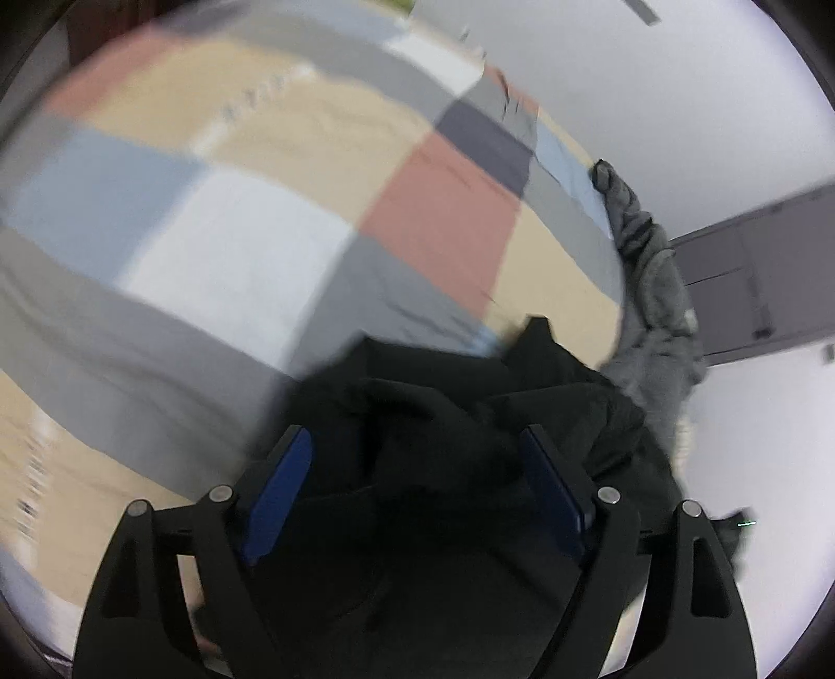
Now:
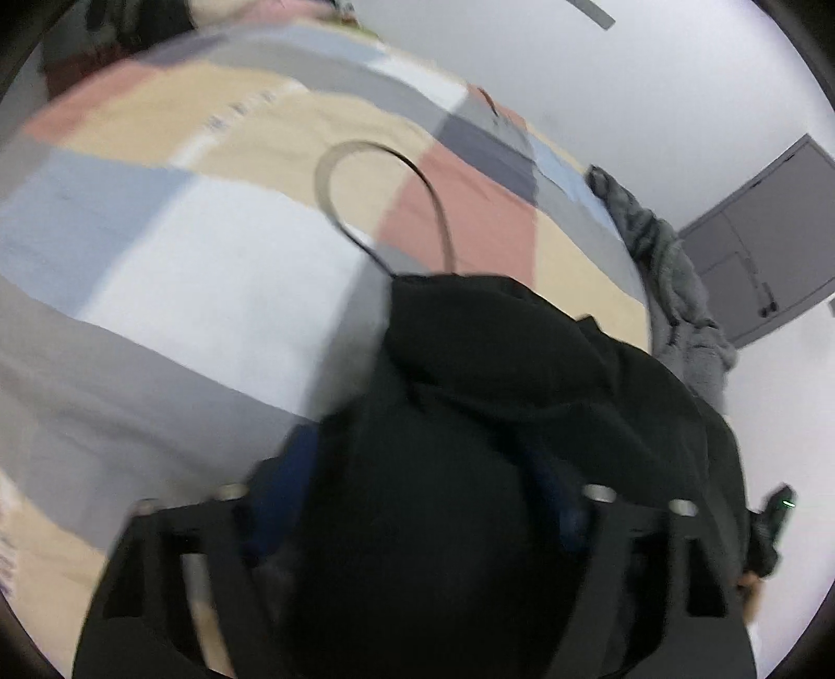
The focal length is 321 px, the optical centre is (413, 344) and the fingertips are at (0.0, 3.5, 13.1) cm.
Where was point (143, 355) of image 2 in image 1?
[164, 318]
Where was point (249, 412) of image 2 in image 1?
[245, 365]
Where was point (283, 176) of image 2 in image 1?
[282, 166]
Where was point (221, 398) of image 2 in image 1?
[224, 354]
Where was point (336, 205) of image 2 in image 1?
[326, 196]
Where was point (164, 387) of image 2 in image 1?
[181, 344]
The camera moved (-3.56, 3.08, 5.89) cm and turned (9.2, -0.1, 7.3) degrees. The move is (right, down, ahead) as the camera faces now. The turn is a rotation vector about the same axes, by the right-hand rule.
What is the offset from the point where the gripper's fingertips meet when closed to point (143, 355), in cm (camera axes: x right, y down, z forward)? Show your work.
Same point in image 1: (164, 318)
Lens distortion: significant, but it mostly cancels in the depth
Without the rotation = (164, 318) rotated by (-9.2, 0.1, -7.3) degrees = (165, 402)
Disparity in y = 402 - 355 = 47 px
Pixels from centre = 402 - 344 = 58 px
Depth = (focal length × move down - pixels from centre × move ahead) / disparity = (321 × 3.08 - 58 × 5.89) / 47 = (988.68 - 341.62) / 47 = 647.06 / 47 = 13.8 cm
Right of the camera ≈ -15.8 cm
Down from the camera ≈ 0.6 cm
From the fingertips = (right, down, depth) - fingertips = (-15.8, 0.6, 13.8) - (0.0, 3.5, 13.1) = (-15.8, -2.9, 0.7) cm
Between the fingers? no
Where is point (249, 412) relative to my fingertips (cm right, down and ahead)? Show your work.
Same point in image 1: (245, 365)
Lens distortion: significant, but it mostly cancels in the depth
Without the rotation = (245, 365) rotated by (-9.2, 0.1, -7.3) degrees = (248, 440)
Disparity in y = 440 - 412 = 28 px
Pixels from centre = 440 - 344 = 96 px
Depth = (focal length × move down - pixels from centre × move ahead) / disparity = (321 × 3.08 - 96 × 5.89) / 28 = (988.68 - 565.44) / 28 = 423.24 / 28 = 15.1 cm
Right of the camera ≈ -8.7 cm
Down from the camera ≈ 3.6 cm
From the fingertips = (right, down, depth) - fingertips = (-8.7, 3.6, 15.1) - (0.0, 3.5, 13.1) = (-8.7, 0.1, 2.0) cm
Between the fingers? no
